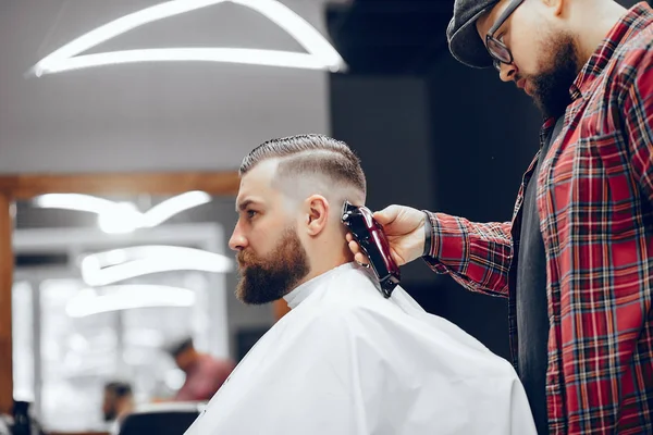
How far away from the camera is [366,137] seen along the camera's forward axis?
449 cm

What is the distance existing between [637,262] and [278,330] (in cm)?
71

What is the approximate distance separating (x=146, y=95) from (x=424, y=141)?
1722 mm

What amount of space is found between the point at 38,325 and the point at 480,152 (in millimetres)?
8217

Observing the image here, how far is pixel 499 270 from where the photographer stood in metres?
2.12

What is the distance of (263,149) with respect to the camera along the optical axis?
2.07 m

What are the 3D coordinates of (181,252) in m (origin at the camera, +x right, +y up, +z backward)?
(-1.57, -0.38, -9.34)

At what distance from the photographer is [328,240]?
1.96 m

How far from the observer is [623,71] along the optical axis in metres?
1.46

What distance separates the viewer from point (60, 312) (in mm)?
10625

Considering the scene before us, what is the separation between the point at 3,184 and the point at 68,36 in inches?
75.5

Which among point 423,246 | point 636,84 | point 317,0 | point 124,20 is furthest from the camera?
point 317,0

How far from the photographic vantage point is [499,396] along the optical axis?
1.63 m

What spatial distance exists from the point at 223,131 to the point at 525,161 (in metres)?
2.60

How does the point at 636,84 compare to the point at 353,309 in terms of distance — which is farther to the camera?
the point at 353,309

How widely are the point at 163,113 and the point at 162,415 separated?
210 cm

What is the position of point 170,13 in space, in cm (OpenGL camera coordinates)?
(-56, 73, -308)

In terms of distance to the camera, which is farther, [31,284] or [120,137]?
[31,284]

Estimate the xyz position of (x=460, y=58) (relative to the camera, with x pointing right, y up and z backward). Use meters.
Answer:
(0.32, 0.38, -2.05)

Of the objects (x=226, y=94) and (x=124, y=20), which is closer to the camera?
(x=124, y=20)

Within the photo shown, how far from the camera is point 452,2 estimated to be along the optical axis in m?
4.05

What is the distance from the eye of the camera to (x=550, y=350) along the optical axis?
159 cm

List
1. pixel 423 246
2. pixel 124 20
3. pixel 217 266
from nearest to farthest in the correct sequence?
pixel 423 246
pixel 124 20
pixel 217 266
